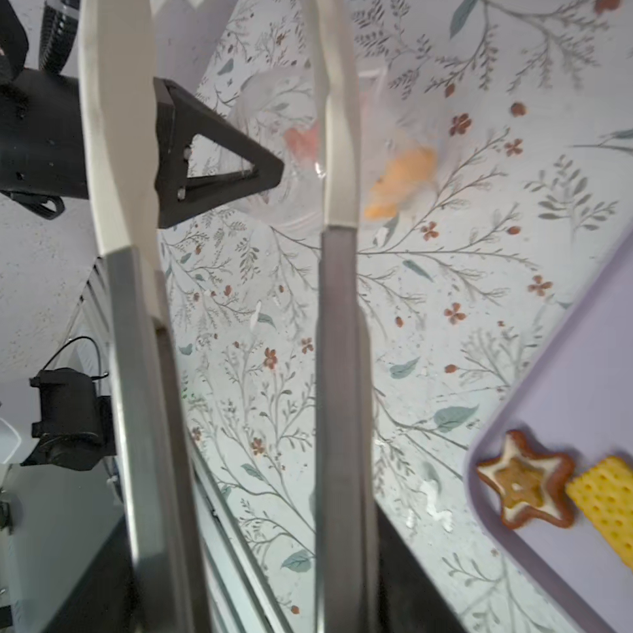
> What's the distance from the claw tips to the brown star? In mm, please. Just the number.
224
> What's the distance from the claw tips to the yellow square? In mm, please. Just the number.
235
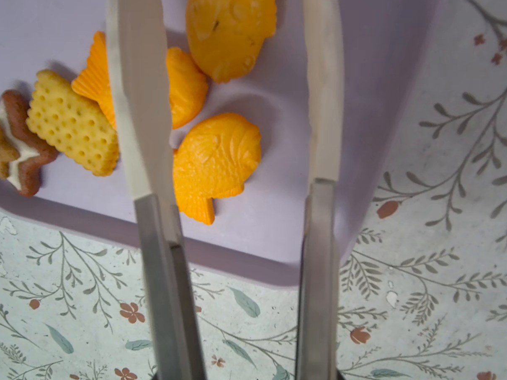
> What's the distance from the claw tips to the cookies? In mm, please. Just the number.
83
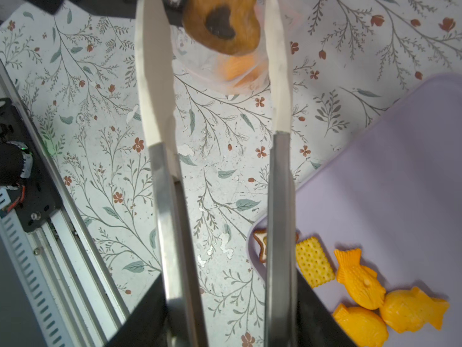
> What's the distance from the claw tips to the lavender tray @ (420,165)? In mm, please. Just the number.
261
